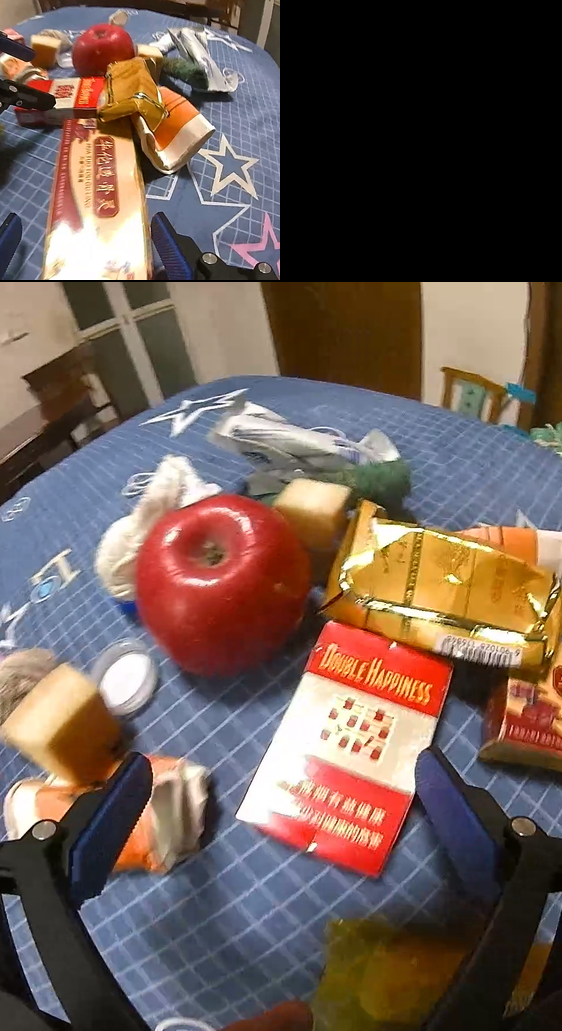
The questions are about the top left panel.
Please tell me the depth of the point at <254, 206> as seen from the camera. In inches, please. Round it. around 6 inches
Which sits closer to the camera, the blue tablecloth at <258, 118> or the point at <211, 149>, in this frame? the point at <211, 149>
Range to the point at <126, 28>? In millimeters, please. around 457 millimeters
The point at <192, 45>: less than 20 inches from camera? yes
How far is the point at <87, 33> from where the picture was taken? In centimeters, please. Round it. around 23 centimeters
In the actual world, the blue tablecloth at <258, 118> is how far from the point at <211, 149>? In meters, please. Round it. around 0.12 meters
